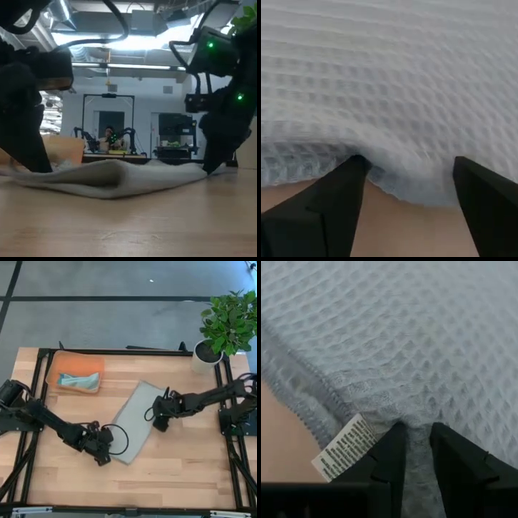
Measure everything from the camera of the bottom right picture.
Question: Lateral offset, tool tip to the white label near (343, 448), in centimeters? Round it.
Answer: Left 3 centimeters.

